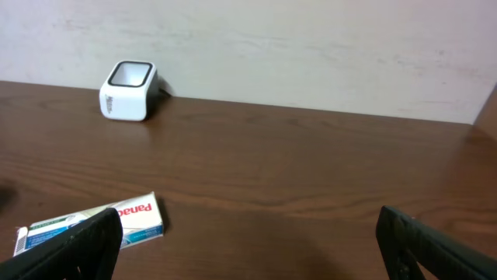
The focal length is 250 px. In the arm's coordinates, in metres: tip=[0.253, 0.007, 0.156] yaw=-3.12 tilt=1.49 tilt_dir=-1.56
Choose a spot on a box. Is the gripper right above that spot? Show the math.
Box: pixel (137, 209)
Spot straight below the gripper: below the picture
Gap right in the picture ~ -0.110 m
Gap up in the picture ~ 0.131 m
Picture right, in the arm's axes = (cos(yaw), sin(yaw)) = (cos(-3.12), sin(-3.12)) = (-1.000, -0.022)
Picture up, in the arm's axes = (-sin(yaw), cos(yaw)) = (0.022, -1.000)
Move = gap right * picture right + gap up * picture up = -0.110 * (-1.000, -0.022) + 0.131 * (0.022, -1.000) = (0.113, -0.129) m
Target = tip + move = (0.253, 0.007) + (0.113, -0.129) = (0.366, -0.122) m
Length of the move = sqrt(0.113**2 + (-0.129)**2) = 0.171 m
Lined up (within 0.02 m)? 0.171 >= 0.02, so no
